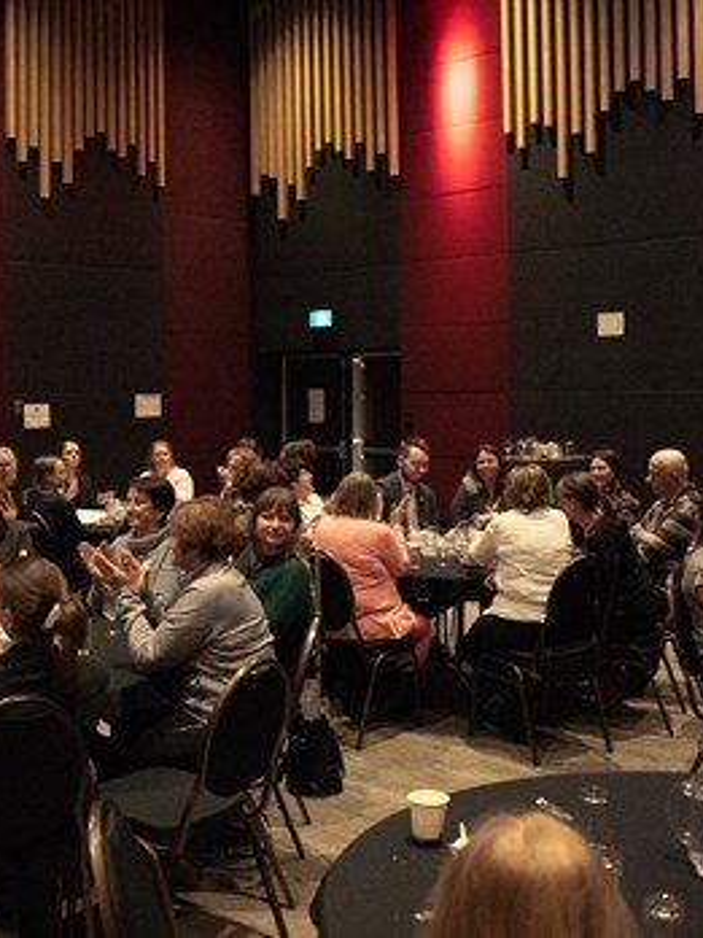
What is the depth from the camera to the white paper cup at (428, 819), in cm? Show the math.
Edges: (428, 788), (428, 844)
True size across the view ≈ 11.4 cm
Size in pixels = 844 − 788 = 56 px
Focal length ≈ 1290 px
Depth = focal length × true size / size in pixels = 1290 × 11.4 / 56 = 262.6 cm
